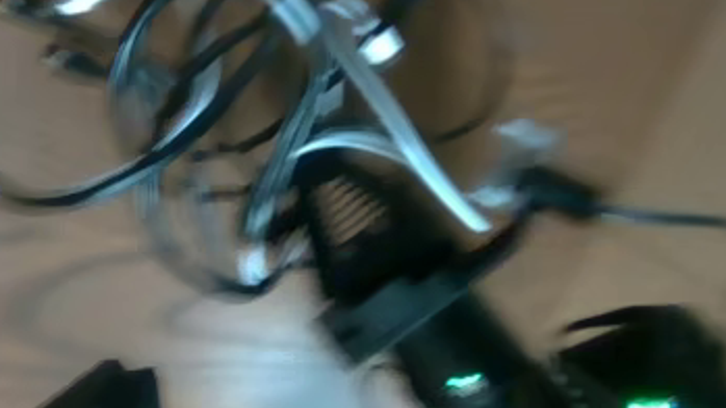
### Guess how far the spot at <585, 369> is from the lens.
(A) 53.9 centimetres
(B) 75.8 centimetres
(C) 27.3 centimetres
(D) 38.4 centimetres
(C) 27.3 centimetres

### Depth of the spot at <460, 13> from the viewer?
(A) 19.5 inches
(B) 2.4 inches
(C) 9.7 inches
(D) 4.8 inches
(A) 19.5 inches

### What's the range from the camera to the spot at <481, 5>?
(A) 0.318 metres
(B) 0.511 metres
(B) 0.511 metres

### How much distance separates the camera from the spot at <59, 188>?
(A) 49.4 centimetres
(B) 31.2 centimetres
(B) 31.2 centimetres

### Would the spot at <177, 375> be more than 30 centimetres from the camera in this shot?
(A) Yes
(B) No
(A) Yes

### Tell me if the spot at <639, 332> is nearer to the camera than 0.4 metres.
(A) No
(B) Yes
(B) Yes

